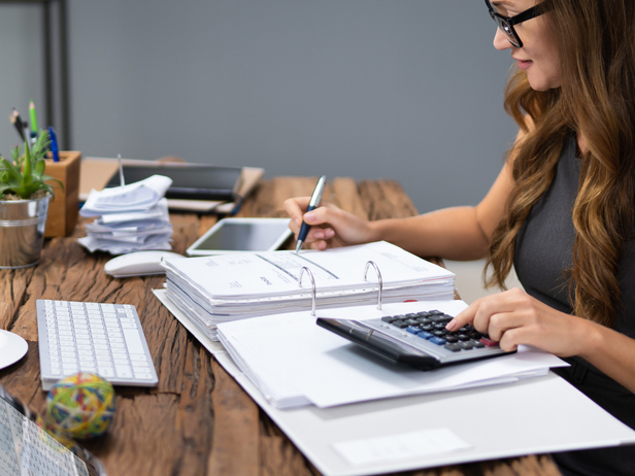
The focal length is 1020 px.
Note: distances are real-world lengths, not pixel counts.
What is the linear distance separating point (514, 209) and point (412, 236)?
0.62 ft

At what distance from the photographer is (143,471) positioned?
2.92ft

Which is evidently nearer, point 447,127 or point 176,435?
point 176,435

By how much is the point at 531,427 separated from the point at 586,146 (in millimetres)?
543

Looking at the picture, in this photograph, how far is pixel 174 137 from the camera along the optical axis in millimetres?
3702

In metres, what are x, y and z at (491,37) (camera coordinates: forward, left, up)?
(3.68, -0.62, 0.72)

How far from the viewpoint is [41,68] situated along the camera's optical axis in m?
3.61

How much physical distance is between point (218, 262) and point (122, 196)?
0.95ft

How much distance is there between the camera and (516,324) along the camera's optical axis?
42.2 inches

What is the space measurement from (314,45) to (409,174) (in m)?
0.59

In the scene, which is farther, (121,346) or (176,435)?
(121,346)

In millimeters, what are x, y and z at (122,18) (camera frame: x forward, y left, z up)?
(3573, 689, 776)

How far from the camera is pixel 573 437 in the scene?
3.03ft

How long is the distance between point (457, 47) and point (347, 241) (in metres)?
2.29

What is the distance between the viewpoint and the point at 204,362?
1.15 m

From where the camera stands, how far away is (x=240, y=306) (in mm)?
1226

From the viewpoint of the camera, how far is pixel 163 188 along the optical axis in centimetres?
166

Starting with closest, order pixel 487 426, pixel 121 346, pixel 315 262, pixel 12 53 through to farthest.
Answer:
pixel 487 426
pixel 121 346
pixel 315 262
pixel 12 53

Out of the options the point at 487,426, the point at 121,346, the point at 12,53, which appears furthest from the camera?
the point at 12,53

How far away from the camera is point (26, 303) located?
1.34 metres

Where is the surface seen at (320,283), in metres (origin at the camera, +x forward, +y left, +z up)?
(1.29, 0.00, -0.06)

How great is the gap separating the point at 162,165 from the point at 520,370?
1.18 m

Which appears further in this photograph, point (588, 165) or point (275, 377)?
point (588, 165)
